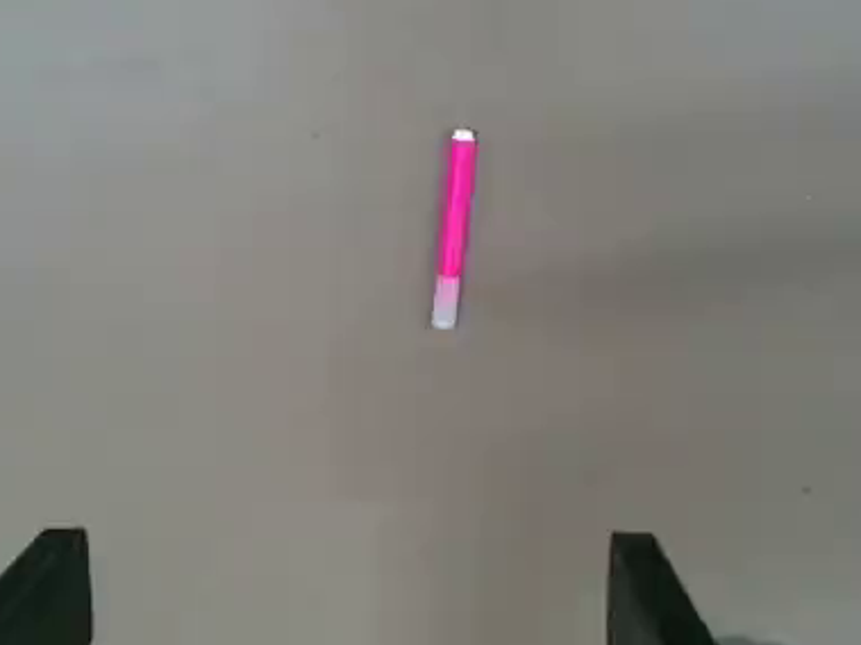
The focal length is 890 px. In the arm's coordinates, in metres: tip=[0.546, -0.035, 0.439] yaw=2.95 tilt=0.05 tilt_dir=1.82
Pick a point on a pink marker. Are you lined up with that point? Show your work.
Pink marker: at (466, 146)
Going straight down, the gripper lands at: (385, 222)
Offset right in the picture ≈ 0.053 m
Offset up in the picture ≈ 0.051 m
Picture right, in the arm's axes = (cos(yaw), sin(yaw)) = (cos(2.95), sin(2.95)) = (-0.982, 0.190)
Picture up, in the arm's axes = (-sin(yaw), cos(yaw)) = (-0.190, -0.982)
Move = offset right × picture right + offset up × picture up = 0.053 × (-0.982, 0.190) + 0.051 × (-0.190, -0.982) = (-0.062, -0.040) m
Target = tip + move = (0.546, -0.035) + (-0.062, -0.040) = (0.484, -0.075) m
Length of the move = √((-0.062)² + (-0.040)²) = 0.074 m
Lined up (within 0.02 m)? 0.074 ≥ 0.02, so no
